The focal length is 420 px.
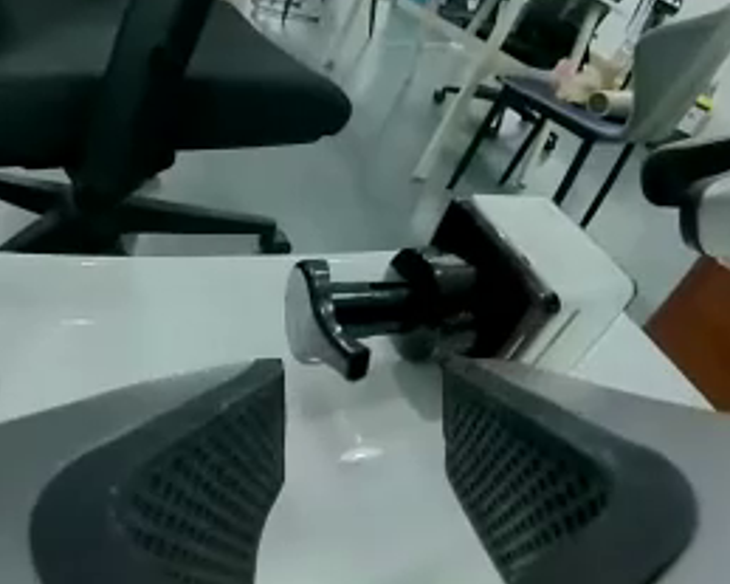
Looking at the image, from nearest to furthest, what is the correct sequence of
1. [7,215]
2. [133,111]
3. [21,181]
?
[133,111]
[21,181]
[7,215]

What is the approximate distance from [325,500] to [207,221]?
2.164ft

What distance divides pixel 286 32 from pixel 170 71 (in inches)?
91.37

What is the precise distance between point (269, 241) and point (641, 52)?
2.892 ft

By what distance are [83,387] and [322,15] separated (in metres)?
3.22

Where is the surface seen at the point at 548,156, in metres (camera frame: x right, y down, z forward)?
(0.914, -0.626, 1.937)

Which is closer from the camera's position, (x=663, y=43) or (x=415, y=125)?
(x=663, y=43)

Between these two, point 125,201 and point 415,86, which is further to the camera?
point 415,86

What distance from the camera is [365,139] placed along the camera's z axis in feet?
4.71

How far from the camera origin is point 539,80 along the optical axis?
108.5cm

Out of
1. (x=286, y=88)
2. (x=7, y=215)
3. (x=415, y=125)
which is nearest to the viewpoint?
(x=286, y=88)

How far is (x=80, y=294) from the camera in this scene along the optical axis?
0.517 feet

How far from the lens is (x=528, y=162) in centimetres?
152.6

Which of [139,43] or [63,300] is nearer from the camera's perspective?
[63,300]

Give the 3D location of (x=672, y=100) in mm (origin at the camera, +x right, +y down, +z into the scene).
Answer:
(722, -393, 793)

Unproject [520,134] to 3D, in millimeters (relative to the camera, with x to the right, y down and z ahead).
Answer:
(825, -788, 2048)

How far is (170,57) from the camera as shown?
0.826ft

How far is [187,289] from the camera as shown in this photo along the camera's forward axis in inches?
7.01

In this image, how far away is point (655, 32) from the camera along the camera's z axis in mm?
676

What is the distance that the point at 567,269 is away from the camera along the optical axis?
0.509 ft

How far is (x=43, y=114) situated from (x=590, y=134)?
1.04 m

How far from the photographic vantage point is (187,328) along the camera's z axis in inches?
6.55

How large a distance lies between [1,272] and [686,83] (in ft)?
3.84
